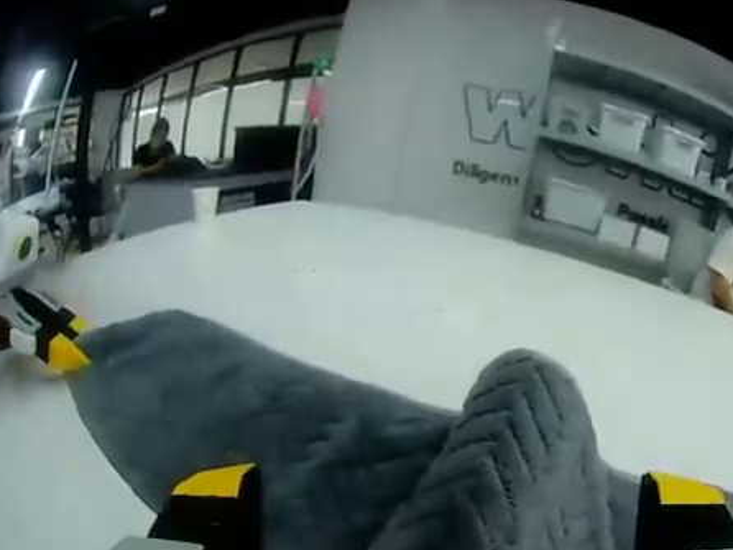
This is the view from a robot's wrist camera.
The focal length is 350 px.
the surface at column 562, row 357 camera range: 34 centimeters
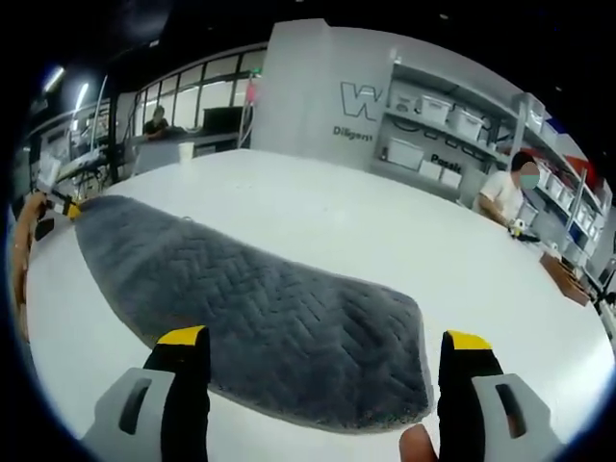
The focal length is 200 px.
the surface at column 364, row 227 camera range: 40 centimeters
